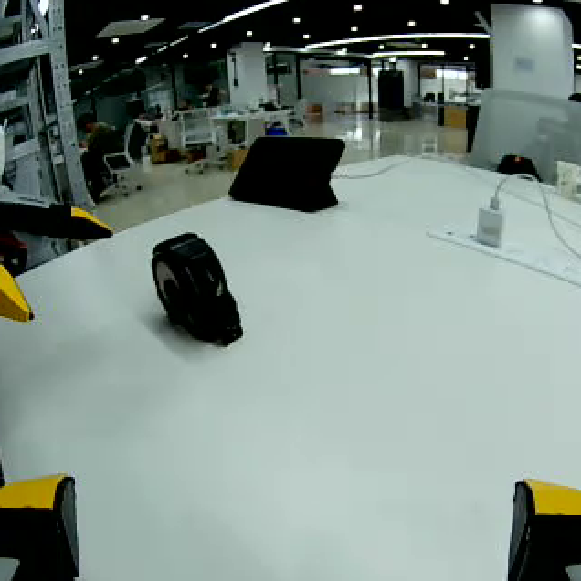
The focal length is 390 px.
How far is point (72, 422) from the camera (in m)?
0.257
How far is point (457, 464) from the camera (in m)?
0.211
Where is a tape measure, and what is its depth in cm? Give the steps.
Location: (194, 295)
Opposite edges: (172, 237), (214, 342)
Size in pixels = √((214 − 172)² + (342 − 237)²) = 113 px
Physical size ≈ 10.3 cm
Depth = focal length × physical size / size in pixels = 390 × 10.3 / 113 = 35.5 cm
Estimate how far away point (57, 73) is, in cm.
77.6
